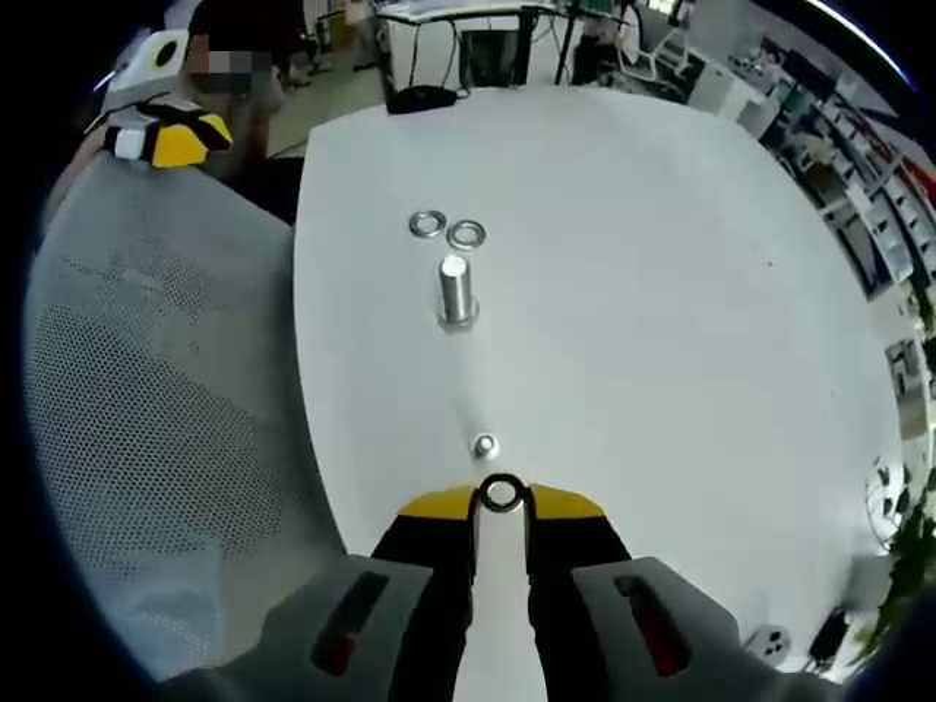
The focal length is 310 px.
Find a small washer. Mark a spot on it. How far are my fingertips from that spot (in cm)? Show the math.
Where the fingertips would meet: at (516, 478), depth ≈ 12.8 cm
Small washer: at (465, 234), depth ≈ 27.3 cm
Ahead = object depth − fingertip depth = 27.3 − 12.8 = 14.5 cm
Right of the fingertips ≈ -3.5 cm
Down from the fingertips ≈ -16.5 cm
Straight-line distance = √(ahead² + right² + down²) = √(14.5² + (-3.5)² + (-16.5)²) = 22.2 cm
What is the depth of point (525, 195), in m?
0.297
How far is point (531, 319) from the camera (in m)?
0.246
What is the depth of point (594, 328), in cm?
24.6
